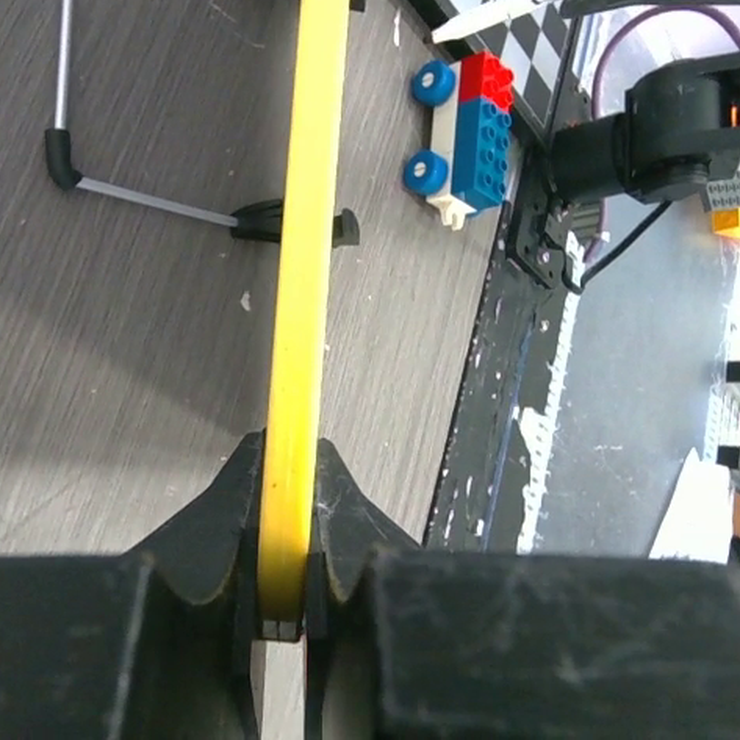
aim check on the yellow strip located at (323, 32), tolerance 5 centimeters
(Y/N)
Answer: N.
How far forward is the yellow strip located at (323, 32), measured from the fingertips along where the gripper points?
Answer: 0.7 centimeters.
